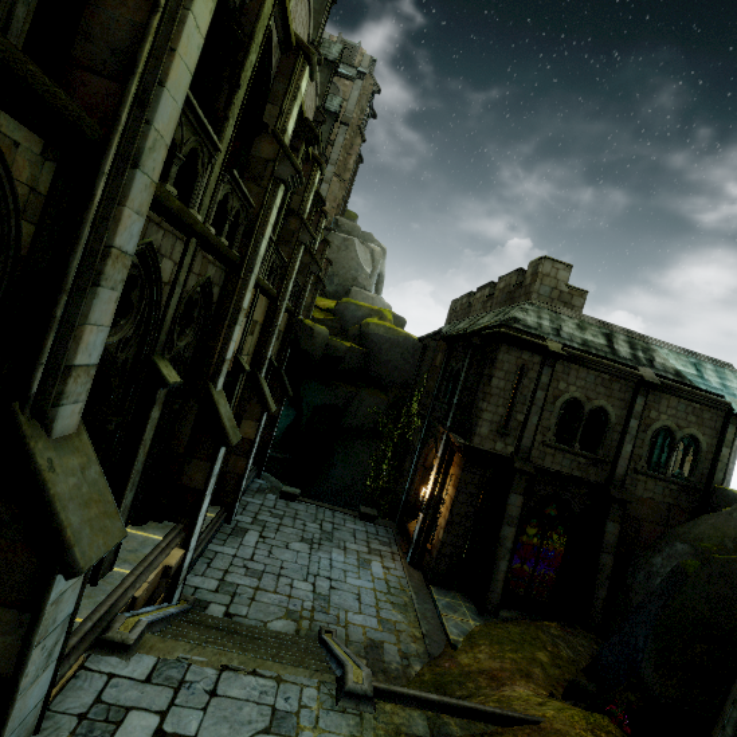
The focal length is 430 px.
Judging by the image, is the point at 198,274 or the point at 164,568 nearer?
the point at 198,274

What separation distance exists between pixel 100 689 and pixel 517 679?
9011 millimetres

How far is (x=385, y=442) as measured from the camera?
85.9 ft

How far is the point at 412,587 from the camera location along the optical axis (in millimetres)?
15685

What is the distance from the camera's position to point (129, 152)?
4597 mm

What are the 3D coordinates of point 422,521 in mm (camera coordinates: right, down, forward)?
(2208, 6103, 17309)

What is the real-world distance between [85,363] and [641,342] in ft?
60.2

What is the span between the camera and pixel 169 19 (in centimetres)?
456

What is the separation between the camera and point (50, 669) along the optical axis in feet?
17.2

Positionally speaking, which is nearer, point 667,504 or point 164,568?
point 164,568

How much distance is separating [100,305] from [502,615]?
15.8 meters

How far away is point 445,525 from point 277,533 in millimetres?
6437

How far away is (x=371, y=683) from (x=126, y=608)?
14.5ft

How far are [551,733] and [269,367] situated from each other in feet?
52.0

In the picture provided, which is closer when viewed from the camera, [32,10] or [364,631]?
[32,10]

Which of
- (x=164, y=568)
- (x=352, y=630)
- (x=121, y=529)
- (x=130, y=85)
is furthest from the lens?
(x=352, y=630)

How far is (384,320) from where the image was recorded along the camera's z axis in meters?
29.9

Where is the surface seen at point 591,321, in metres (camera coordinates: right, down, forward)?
(8.96, -1.89, 16.67)

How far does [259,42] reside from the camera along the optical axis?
788 centimetres

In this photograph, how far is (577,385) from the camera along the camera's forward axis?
606 inches

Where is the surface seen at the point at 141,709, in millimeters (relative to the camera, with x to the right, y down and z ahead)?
(-2978, 4506, 6019)

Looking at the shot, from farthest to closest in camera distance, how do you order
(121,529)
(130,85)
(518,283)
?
(518,283) > (121,529) > (130,85)

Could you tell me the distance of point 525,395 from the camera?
1543cm
